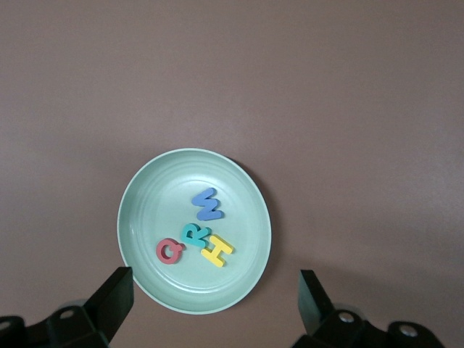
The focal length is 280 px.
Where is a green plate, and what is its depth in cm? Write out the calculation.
Pixel: (156, 208)
Opposite edges: (194, 148), (194, 313)
Apparent span = 313 - 148 = 165 px
Real span ~ 19.7 cm
Depth = focal length * real span / apparent span = 280 * 19.7 / 165 = 33.4 cm
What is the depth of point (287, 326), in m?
0.332
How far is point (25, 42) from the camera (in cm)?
43.4
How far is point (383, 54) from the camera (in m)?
0.308
